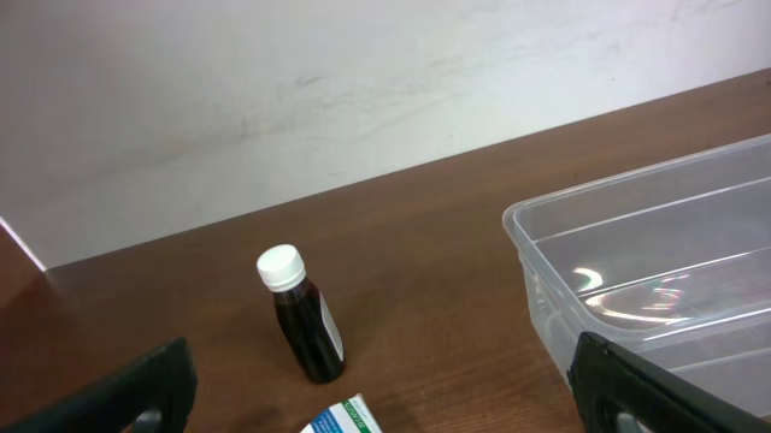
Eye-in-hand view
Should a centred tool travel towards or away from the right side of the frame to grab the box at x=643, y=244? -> Towards
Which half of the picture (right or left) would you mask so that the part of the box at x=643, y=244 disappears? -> Right
